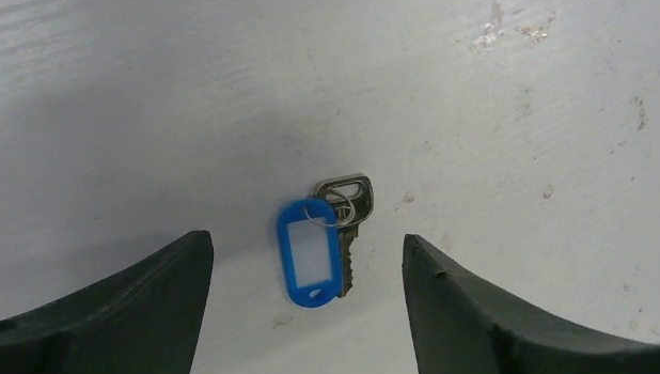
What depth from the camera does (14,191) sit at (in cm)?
13.2

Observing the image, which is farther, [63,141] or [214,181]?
[214,181]

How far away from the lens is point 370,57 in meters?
0.160

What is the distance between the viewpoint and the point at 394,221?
19.0 centimetres

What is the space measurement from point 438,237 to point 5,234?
159 mm

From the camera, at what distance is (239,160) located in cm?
15.5

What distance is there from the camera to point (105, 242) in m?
0.148

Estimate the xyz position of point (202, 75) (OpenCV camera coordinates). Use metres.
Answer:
(-0.039, -0.034, 0.141)

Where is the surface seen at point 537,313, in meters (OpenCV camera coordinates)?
(0.038, 0.023, 0.086)

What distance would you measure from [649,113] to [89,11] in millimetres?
246

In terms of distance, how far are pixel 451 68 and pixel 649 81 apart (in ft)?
0.377

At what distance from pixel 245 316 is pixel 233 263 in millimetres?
25

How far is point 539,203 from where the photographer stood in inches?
8.67

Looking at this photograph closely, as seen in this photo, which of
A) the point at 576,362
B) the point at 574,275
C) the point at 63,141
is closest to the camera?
the point at 576,362

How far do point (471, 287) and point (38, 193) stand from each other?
12.4 centimetres

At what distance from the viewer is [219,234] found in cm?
16.2

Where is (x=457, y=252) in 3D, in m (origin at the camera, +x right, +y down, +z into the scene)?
(0.058, 0.030, 0.211)

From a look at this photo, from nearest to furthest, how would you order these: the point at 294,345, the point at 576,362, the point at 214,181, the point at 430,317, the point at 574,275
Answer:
the point at 576,362 < the point at 430,317 < the point at 214,181 < the point at 294,345 < the point at 574,275

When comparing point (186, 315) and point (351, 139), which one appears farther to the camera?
point (351, 139)

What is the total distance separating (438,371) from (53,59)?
12.6 centimetres

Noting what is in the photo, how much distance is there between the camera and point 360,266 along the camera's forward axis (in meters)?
0.192

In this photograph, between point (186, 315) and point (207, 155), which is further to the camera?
point (207, 155)

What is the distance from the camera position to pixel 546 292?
247 mm
